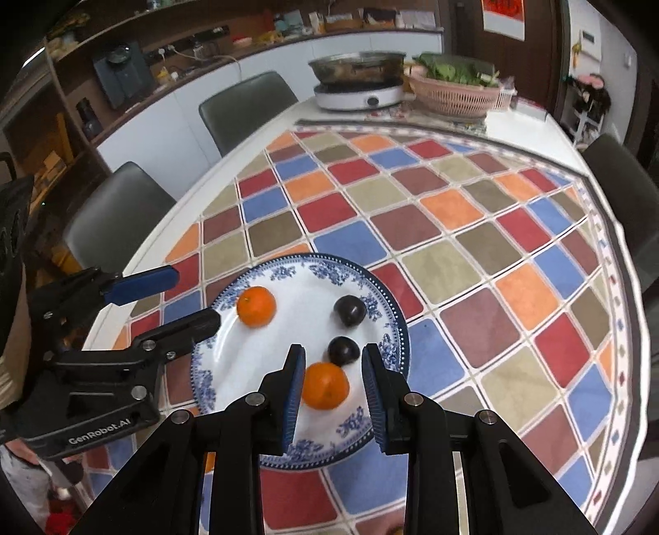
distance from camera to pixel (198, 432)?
Roughly 6.2 centimetres.
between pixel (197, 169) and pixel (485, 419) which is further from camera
It's pixel (197, 169).
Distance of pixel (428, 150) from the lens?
39.0 centimetres or so.
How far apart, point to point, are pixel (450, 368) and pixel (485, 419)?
I get 15.7 centimetres.
